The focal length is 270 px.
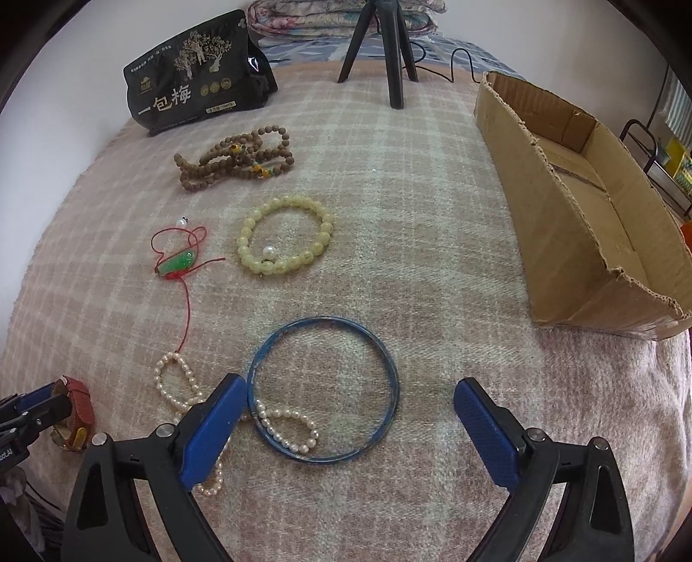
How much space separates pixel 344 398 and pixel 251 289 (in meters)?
0.08

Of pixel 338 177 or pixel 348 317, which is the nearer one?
pixel 348 317

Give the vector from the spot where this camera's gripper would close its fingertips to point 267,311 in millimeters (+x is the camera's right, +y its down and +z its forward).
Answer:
(-43, -31, 3)

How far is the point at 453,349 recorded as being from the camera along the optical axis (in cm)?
11.9

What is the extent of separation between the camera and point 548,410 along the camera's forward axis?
0.10 metres

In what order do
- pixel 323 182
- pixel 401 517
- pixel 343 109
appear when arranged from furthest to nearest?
pixel 343 109 → pixel 323 182 → pixel 401 517

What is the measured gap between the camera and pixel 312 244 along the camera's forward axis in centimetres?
14.4

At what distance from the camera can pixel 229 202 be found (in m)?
0.17

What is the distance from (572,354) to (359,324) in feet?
0.41

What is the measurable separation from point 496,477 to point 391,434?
2.03 inches

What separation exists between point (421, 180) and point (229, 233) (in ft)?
0.45

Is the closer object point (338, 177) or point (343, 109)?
point (338, 177)

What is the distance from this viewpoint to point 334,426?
107 millimetres

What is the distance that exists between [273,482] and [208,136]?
32.9 cm

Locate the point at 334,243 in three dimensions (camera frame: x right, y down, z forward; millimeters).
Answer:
(-7, -33, 149)

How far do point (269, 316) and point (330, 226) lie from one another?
0.06 metres

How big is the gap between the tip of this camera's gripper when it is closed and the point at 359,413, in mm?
24

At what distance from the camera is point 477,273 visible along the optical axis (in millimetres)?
136

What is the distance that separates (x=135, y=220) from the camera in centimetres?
18.0

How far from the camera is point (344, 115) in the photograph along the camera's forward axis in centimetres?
22.4

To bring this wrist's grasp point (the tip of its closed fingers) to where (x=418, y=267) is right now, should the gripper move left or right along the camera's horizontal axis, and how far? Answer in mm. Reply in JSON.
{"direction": "right", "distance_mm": 37}

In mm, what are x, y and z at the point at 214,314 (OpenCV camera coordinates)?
(-74, 7, 134)

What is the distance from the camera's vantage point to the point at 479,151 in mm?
189

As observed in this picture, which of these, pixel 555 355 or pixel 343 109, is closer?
pixel 555 355

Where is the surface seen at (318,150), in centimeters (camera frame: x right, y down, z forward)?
(-2.4, -12.4, 19.4)

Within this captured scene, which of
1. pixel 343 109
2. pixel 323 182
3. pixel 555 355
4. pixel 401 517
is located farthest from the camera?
pixel 343 109

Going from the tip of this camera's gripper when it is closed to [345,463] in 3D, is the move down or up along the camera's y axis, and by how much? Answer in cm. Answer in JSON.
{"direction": "down", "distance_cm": 3.4}
